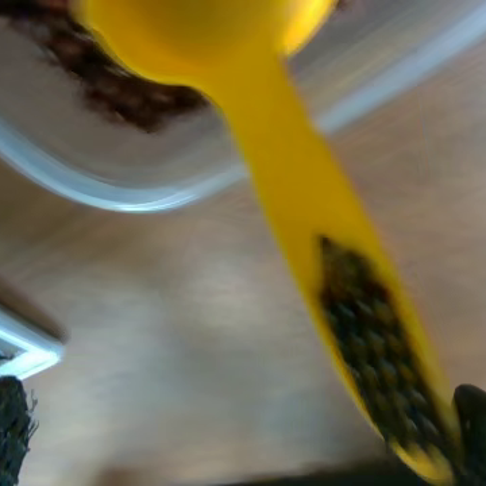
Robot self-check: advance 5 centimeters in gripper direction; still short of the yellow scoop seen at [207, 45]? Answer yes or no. No.
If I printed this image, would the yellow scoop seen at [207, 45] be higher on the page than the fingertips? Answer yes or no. Yes.
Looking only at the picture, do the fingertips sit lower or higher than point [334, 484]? Higher.
